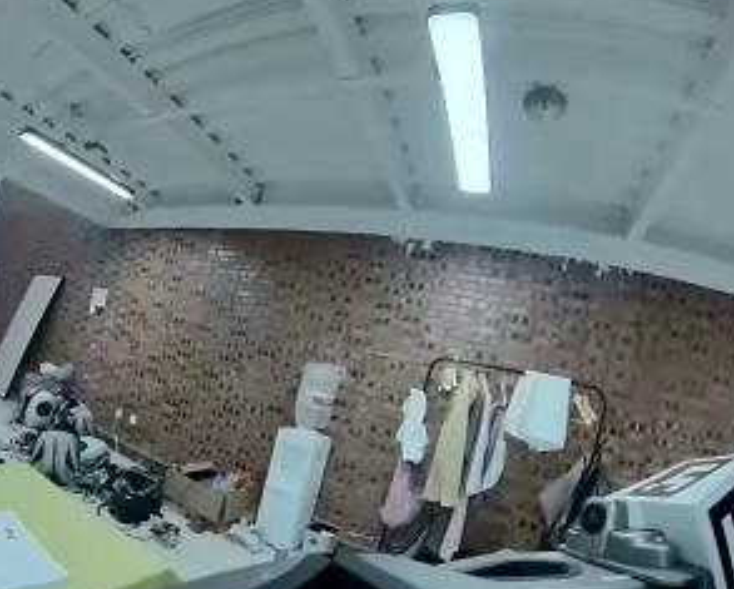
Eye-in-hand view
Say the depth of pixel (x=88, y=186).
about 377 centimeters
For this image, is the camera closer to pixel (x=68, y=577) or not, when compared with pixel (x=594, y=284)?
yes
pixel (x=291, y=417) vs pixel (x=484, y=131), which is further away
pixel (x=291, y=417)
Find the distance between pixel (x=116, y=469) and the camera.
about 224 centimeters
